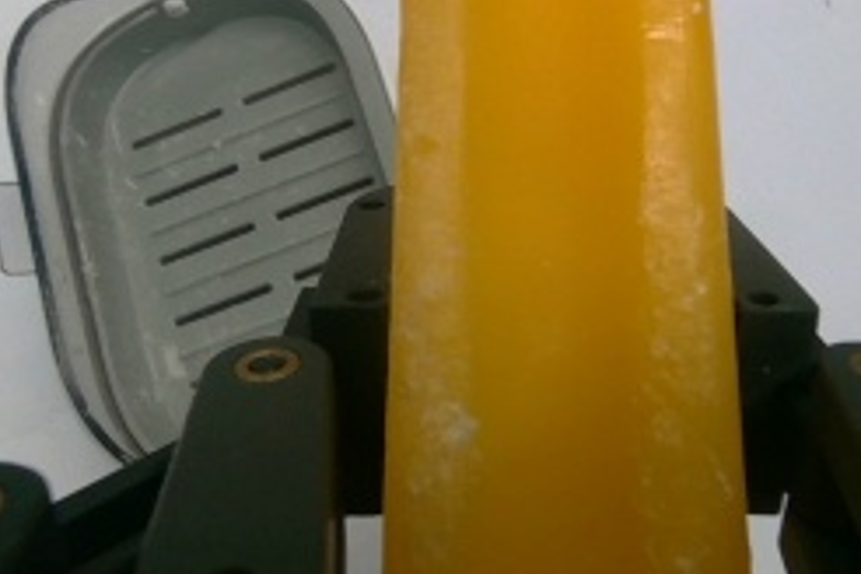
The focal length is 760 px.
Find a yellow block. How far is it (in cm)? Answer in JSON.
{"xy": [568, 565], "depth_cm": 6.8}
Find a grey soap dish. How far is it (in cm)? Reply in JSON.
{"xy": [201, 117], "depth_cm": 19.3}
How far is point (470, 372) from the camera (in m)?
0.073
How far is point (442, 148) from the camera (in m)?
0.078
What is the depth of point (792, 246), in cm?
24.1
